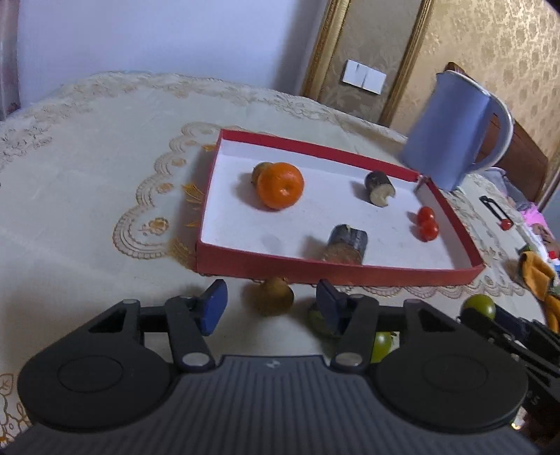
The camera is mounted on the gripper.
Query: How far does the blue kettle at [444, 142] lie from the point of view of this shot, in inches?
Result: 16.2 in.
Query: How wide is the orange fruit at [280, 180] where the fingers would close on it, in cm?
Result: Maybe 4.6 cm.
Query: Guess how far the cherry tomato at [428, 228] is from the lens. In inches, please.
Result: Depth: 11.3 in.
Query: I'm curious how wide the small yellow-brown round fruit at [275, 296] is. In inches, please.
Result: My estimate is 1.0 in.
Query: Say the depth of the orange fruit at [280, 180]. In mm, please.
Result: 242 mm.
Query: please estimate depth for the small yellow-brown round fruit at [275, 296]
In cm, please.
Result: It's about 16.9 cm away.
